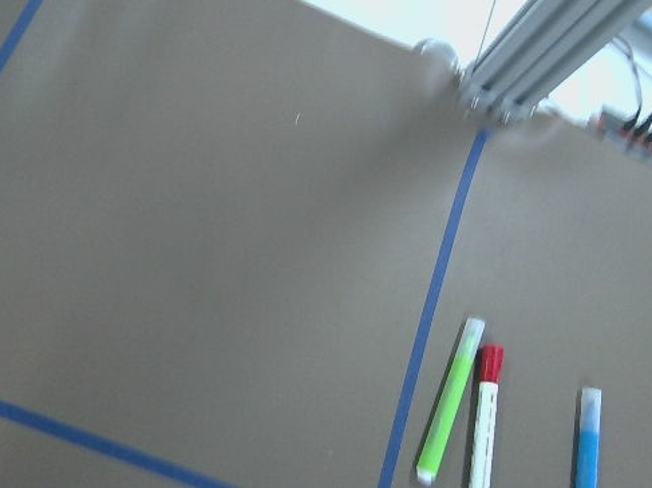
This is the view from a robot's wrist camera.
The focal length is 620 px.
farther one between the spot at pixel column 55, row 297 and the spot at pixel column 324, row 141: The spot at pixel column 324, row 141
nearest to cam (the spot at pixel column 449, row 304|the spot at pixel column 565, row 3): The spot at pixel column 565, row 3
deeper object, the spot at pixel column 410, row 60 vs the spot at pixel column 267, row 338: The spot at pixel column 410, row 60
